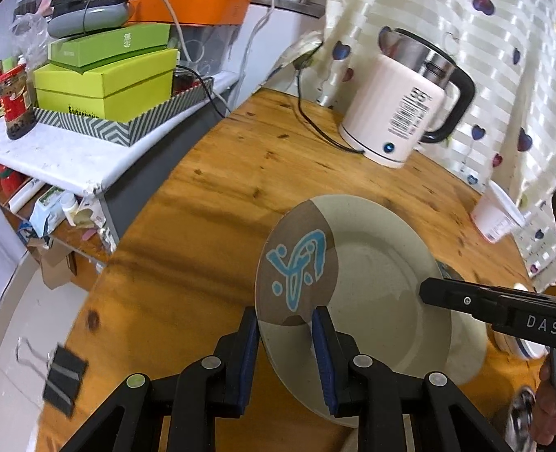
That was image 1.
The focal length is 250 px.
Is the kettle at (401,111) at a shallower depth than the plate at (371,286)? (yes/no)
no

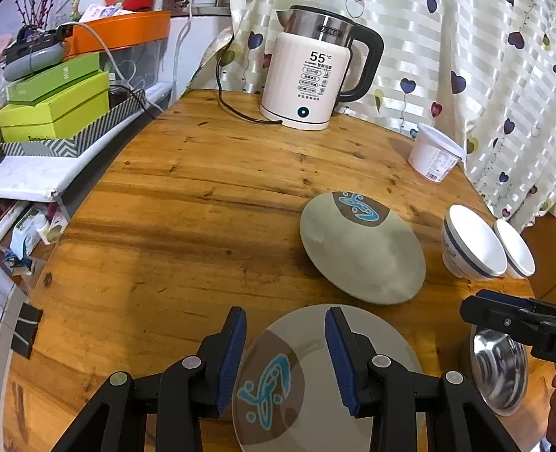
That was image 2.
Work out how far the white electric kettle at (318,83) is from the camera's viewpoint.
~38.3cm

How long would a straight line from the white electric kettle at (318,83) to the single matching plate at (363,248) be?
~30.3cm

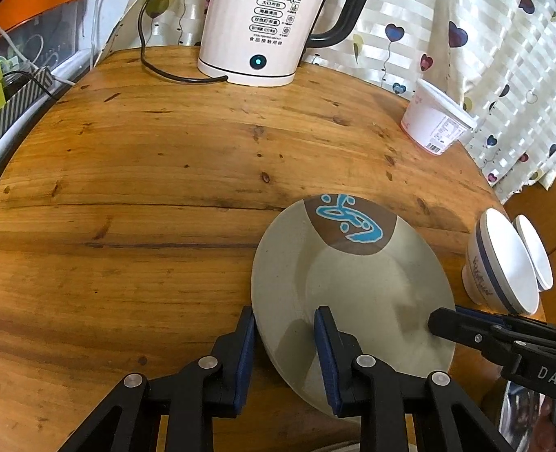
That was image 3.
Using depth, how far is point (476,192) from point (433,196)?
~16.9cm

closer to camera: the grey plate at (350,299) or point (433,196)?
the grey plate at (350,299)

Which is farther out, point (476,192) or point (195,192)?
point (476,192)

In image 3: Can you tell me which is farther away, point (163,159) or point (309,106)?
point (309,106)

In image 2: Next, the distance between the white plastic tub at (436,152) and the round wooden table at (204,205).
~41.8cm

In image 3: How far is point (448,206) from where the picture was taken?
~26.1cm

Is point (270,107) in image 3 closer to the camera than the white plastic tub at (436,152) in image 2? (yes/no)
yes

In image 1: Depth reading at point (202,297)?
~18.1cm

